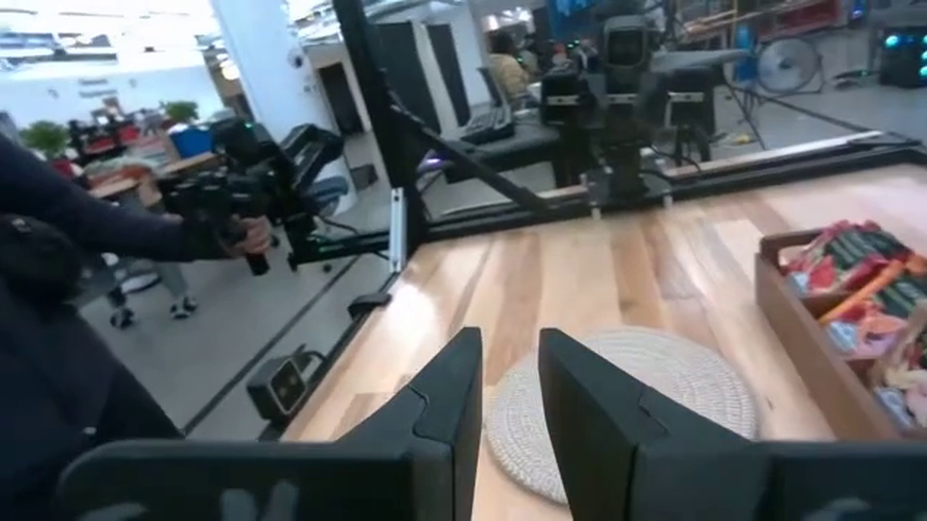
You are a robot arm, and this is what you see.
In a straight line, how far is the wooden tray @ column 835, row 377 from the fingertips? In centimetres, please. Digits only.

28.9

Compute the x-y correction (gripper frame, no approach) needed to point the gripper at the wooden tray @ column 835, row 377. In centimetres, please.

right: 21.9, down: 11.2

